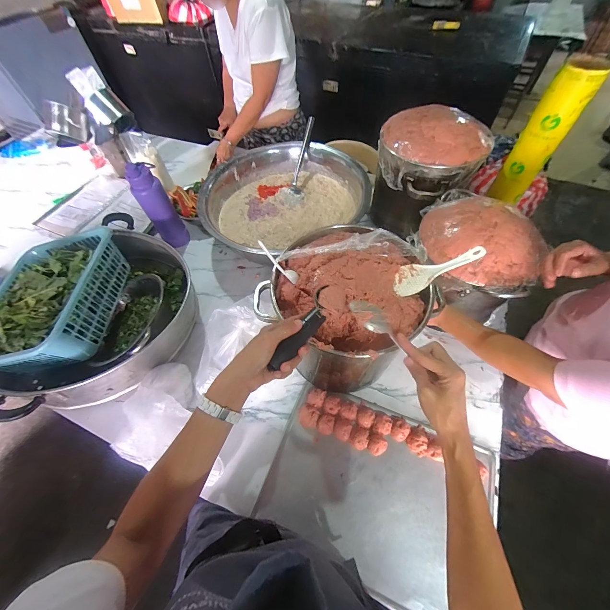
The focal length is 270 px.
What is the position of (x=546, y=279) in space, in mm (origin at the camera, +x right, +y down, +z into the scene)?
(465, -49, 523)

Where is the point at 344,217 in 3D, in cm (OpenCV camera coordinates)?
(13.1, -29.2, 91.0)

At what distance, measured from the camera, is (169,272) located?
0.965 m

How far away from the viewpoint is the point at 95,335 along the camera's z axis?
676 mm

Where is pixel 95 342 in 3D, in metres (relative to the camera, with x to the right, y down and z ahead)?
(-0.528, 0.095, 0.684)

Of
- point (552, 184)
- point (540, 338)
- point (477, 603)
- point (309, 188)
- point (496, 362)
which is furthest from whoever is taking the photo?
point (552, 184)

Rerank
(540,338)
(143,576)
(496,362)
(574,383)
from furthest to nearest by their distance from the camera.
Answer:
(540,338) → (496,362) → (574,383) → (143,576)

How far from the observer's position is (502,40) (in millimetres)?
1270

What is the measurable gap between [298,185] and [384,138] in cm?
34.6

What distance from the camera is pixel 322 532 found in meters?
0.559

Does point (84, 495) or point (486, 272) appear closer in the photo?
point (486, 272)

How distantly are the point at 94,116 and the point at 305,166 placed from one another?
98.3 centimetres

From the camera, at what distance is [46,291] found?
2.149ft

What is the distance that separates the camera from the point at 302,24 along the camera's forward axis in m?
1.666

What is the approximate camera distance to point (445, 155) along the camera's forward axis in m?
0.693

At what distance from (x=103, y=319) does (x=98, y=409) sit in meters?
0.227

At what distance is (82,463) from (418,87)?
8.291ft

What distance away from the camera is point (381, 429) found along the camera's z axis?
0.633 m

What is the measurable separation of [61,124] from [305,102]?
1.253 metres

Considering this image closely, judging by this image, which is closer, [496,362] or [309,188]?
[496,362]

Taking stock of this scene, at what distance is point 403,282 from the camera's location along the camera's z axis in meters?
0.521

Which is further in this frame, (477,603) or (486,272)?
(486,272)

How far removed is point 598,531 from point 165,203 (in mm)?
2011
